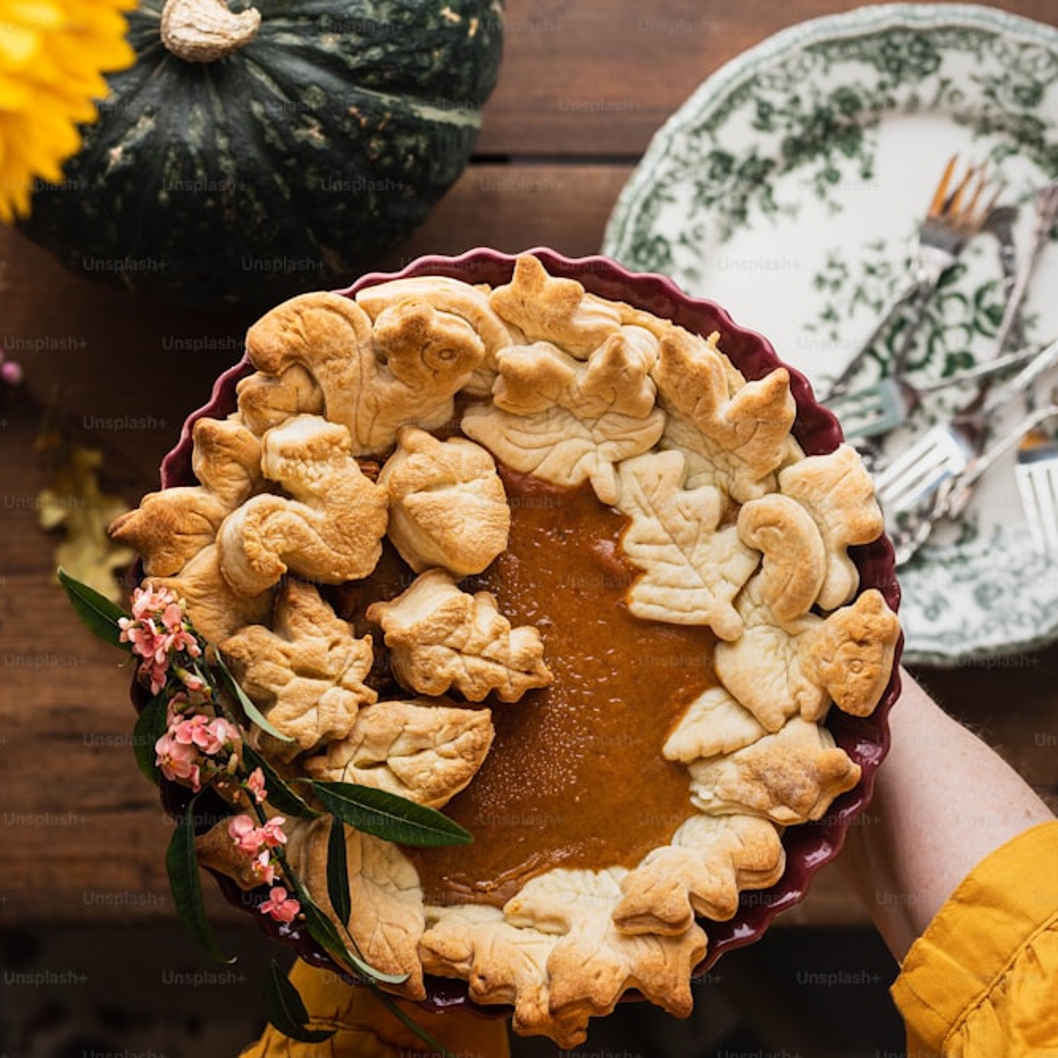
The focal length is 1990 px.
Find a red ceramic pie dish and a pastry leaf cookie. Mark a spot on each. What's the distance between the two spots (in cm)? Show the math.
Red ceramic pie dish: pixel (809, 433), depth ≈ 71.5 cm
Pastry leaf cookie: pixel (571, 411), depth ≈ 70.6 cm
Difference in the image plane ≈ 8.7 cm
Depth difference = 71.5 - 70.6 = 0.9 cm
Distance = √(difference in the image plane² + depth difference²) = √(8.7² + 0.9²) = 8.7 cm
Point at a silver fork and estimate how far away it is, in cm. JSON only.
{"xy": [965, 433], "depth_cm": 88.4}
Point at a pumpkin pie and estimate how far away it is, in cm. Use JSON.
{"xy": [533, 624], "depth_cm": 71.2}
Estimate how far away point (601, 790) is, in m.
0.711
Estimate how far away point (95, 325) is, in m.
0.898
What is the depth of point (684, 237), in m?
0.890
